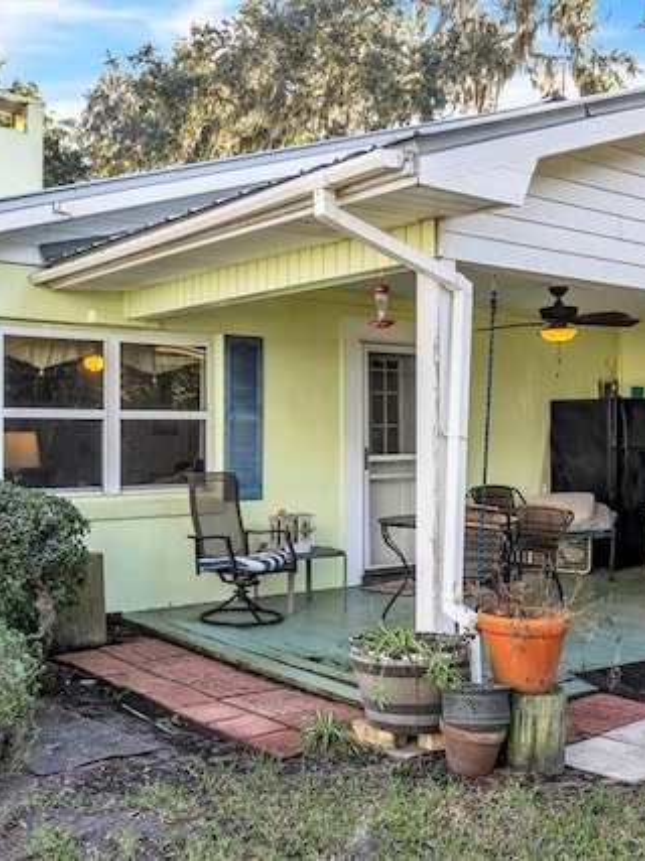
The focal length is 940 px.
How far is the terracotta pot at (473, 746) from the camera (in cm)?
355.3
